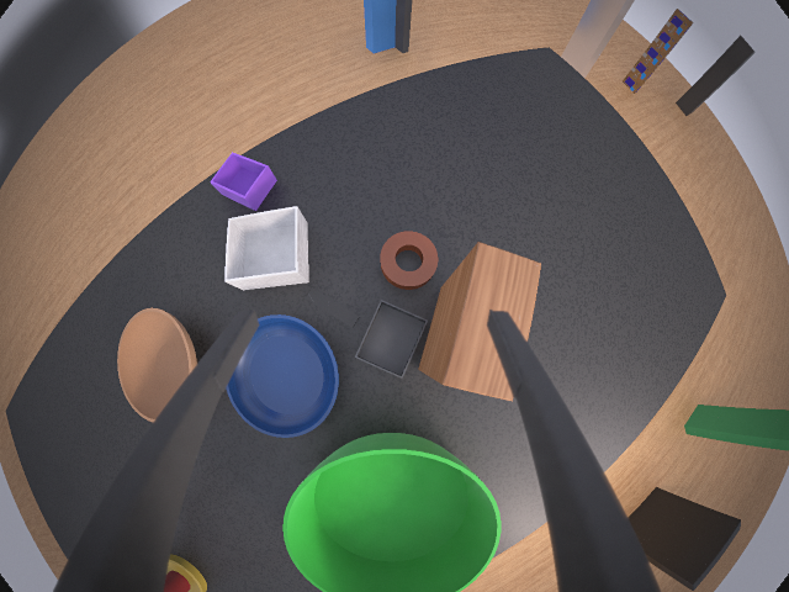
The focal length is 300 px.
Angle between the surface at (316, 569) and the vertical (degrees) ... 4 deg
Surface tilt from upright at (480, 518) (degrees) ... 7 deg
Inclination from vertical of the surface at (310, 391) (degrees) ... 90 deg
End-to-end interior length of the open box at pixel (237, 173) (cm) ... 7 cm
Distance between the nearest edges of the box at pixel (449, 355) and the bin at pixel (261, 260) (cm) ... 15 cm
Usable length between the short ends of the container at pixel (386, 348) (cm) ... 7 cm
